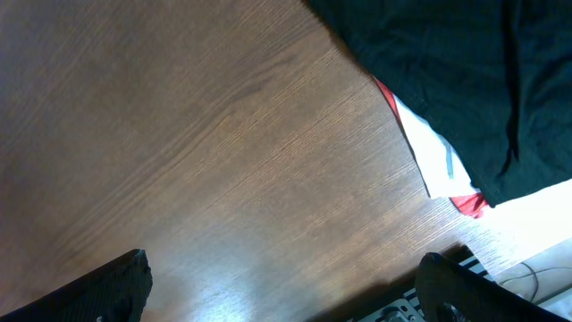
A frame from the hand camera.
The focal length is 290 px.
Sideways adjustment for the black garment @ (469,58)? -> 18.6cm right
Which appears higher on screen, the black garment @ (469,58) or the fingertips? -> the black garment @ (469,58)
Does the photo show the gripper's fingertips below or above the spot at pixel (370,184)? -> below
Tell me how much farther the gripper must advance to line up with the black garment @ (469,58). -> 23.5cm
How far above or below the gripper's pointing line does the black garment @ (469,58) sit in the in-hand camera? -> 4.4cm up
